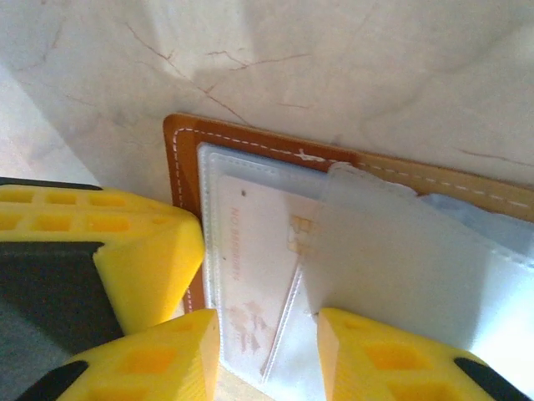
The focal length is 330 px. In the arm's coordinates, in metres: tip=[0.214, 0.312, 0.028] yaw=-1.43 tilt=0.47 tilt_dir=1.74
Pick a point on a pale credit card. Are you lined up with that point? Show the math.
Pale credit card: at (250, 251)
Where the gripper would land: (282, 303)
Gap right in the picture ≈ -0.011 m
Gap up in the picture ≈ 0.016 m
Picture right, in the arm's axes = (cos(yaw), sin(yaw)) = (cos(-1.43), sin(-1.43)) = (0.140, -0.990)
Picture up, in the arm's axes = (-sin(yaw), cos(yaw)) = (0.990, 0.140)
Move = gap right × picture right + gap up × picture up = -0.011 × (0.140, -0.990) + 0.016 × (0.990, 0.140) = (0.014, 0.013) m
New position = tip + move = (0.214, 0.312) + (0.014, 0.013) = (0.228, 0.325) m
Distance to move = √(0.014² + 0.013²) = 0.019 m
Lined up (within 0.02 m)? 0.019 < 0.02, so yes
